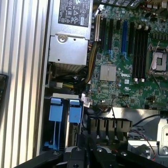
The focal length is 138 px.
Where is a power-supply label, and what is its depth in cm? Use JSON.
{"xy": [73, 12], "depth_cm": 22.4}
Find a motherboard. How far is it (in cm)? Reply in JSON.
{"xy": [127, 81], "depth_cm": 38.6}
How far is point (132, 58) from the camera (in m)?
0.388
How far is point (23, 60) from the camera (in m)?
0.377
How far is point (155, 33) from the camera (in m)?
0.396
